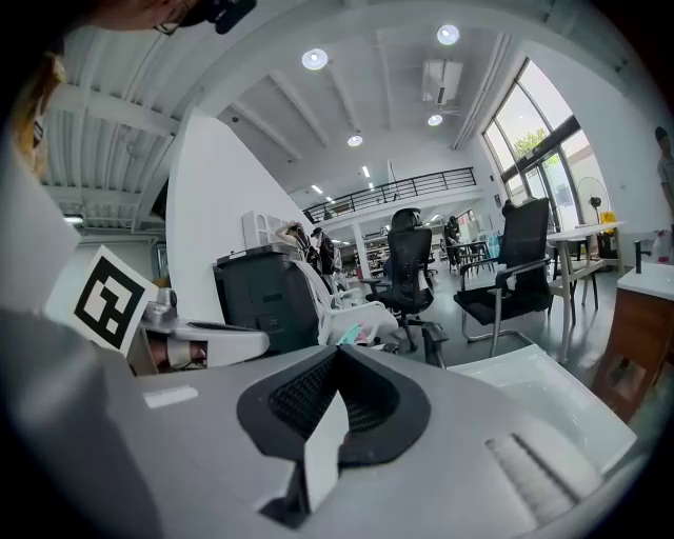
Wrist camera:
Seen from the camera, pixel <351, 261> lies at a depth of 629 cm.
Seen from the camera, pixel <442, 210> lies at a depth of 504 cm.
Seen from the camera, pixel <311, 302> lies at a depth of 120 cm.
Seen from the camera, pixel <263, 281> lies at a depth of 92 cm.
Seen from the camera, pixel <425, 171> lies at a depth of 486 cm.
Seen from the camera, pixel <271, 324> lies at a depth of 92 cm.
